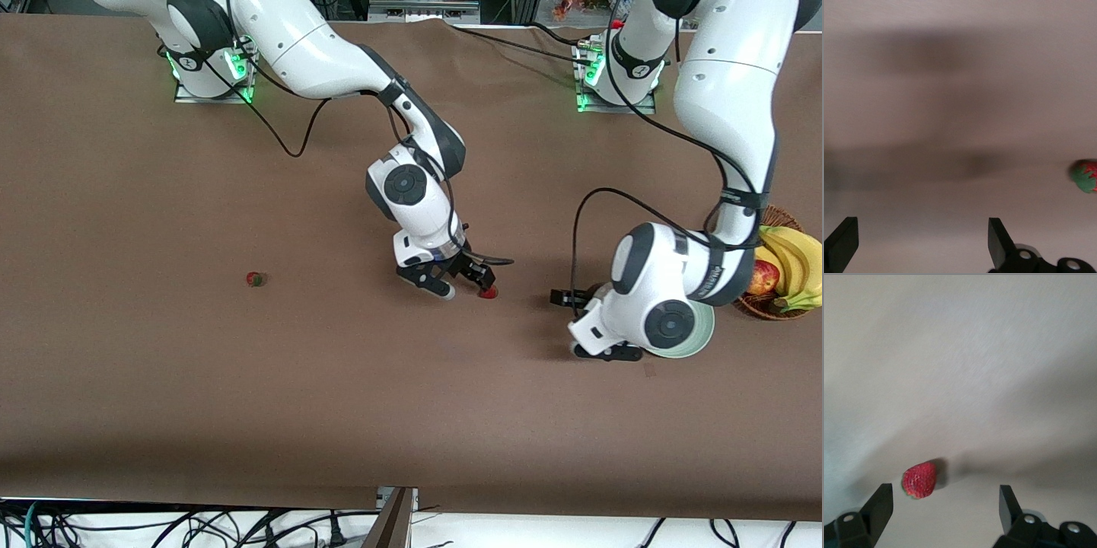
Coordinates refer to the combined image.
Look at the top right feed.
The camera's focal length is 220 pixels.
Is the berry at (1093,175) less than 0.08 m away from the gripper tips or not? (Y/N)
N.
